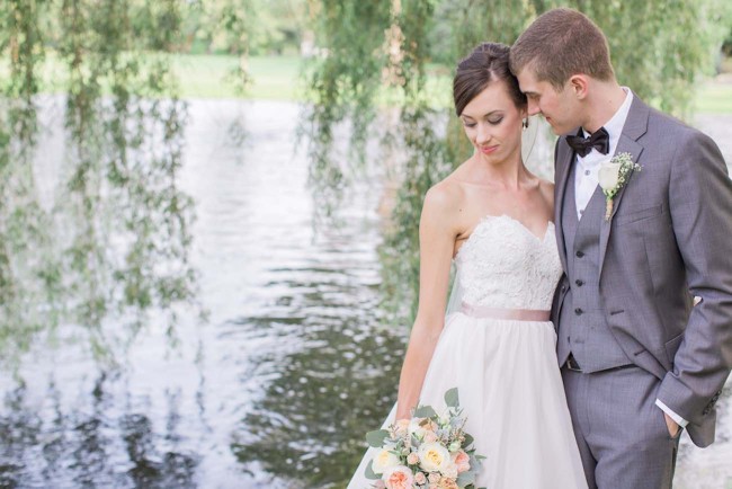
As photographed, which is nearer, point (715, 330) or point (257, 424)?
point (715, 330)

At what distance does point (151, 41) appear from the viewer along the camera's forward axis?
17.3 ft

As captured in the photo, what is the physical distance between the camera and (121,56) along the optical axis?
5.24m

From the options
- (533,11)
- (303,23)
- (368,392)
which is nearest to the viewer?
(533,11)

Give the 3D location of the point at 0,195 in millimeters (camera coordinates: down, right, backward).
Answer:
(-235, -1751, -5180)

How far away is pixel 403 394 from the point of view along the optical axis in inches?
105

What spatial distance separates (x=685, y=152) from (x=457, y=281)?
741mm

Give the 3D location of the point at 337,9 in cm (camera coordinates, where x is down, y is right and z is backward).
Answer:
(-118, -14, -544)

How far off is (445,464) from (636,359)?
484 mm

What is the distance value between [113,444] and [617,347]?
13.6 ft

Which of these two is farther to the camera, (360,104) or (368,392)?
(368,392)

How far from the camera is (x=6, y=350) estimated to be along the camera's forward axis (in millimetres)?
5836

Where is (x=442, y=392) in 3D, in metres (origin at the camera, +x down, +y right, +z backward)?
(0.36, 0.19, -2.64)

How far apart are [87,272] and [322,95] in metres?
1.53

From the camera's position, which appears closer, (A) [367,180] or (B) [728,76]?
(A) [367,180]

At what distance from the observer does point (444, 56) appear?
5.24 m

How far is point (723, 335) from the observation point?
2320 millimetres

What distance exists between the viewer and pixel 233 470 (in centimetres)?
571

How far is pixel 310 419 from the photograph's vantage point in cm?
650

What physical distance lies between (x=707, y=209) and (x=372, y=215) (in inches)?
420

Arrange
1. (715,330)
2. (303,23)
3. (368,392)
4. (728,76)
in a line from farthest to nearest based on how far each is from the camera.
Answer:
(728,76) > (368,392) > (303,23) > (715,330)

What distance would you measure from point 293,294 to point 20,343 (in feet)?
12.8

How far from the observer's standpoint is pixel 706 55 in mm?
5766
